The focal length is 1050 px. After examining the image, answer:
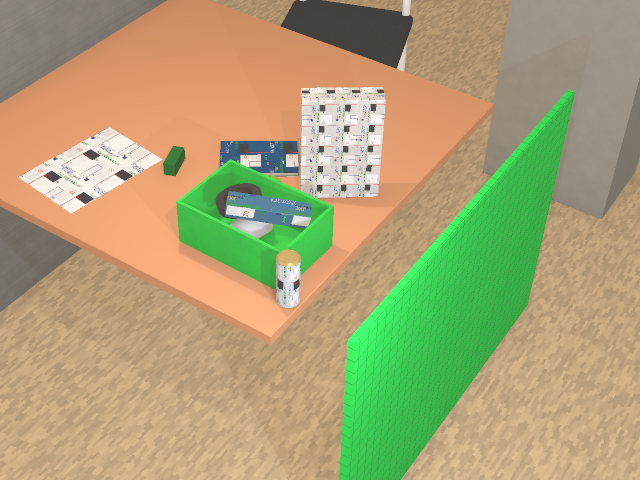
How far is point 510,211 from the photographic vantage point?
2688mm

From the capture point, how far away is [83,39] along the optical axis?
3062mm

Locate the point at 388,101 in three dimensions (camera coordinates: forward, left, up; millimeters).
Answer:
(2932, -192, 388)

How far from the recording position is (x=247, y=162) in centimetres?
268.6

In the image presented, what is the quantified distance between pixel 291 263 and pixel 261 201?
0.678ft

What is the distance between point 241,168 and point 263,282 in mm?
304

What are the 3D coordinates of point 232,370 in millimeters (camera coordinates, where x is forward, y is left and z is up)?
(3070, 256, -382)

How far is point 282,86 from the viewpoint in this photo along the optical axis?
297.4 centimetres

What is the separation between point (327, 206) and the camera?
239.3 centimetres

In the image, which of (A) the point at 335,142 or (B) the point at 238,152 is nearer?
(A) the point at 335,142

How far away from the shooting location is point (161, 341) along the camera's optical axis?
314.8 cm

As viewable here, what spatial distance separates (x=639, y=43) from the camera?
3.184m

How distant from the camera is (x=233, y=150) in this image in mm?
2722

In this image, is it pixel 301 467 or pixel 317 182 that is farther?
pixel 301 467

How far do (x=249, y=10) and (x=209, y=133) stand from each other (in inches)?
78.77

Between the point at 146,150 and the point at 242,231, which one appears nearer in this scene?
the point at 242,231

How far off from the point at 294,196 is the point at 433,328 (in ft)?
1.506
